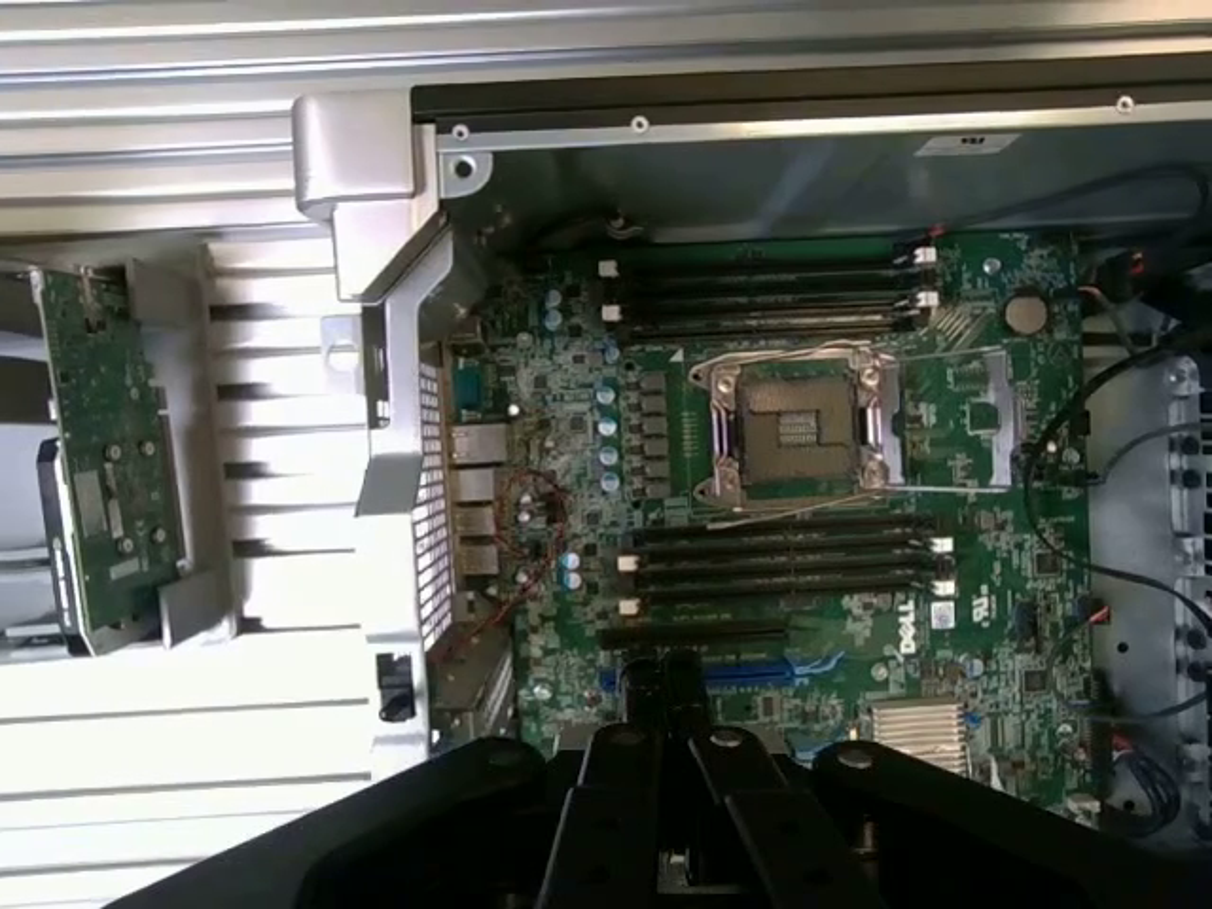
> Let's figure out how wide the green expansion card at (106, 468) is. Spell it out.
Six centimetres
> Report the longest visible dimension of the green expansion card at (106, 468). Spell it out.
Sixteen centimetres
